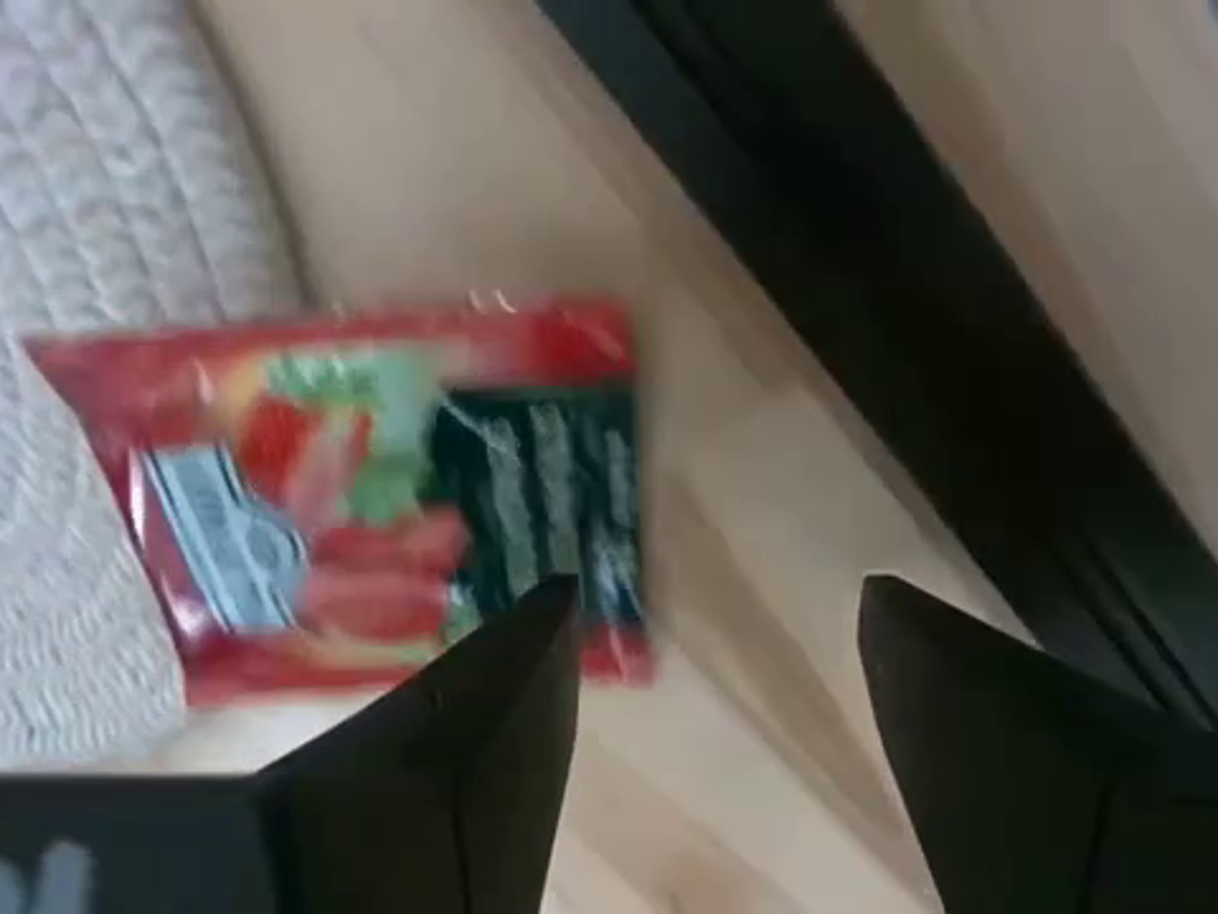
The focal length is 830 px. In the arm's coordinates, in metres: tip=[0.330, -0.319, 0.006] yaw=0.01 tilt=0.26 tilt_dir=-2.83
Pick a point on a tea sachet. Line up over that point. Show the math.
Tea sachet: at (374, 519)
Spot straight below the gripper: (735, 560)
Gap right in the image ≈ -0.047 m
Gap up in the image ≈ 0.008 m
Image right, in the arm's axes = (cos(yaw), sin(yaw)) = (cos(0.01), sin(0.01)) = (1.000, 0.010)
Image up, in the arm's axes = (-sin(yaw), cos(yaw)) = (-0.010, 1.000)
Move = gap right × image right + gap up × image up = -0.047 × (1.000, 0.010) + 0.008 × (-0.010, 1.000) = (-0.047, 0.008) m
New position = tip + move = (0.330, -0.319) + (-0.047, 0.008) = (0.283, -0.311) m
Length of the move = √((-0.047)² + 0.008²) = 0.048 m
Lined up to begin with (within 0.02 m)? 0.048 ≥ 0.02, so no
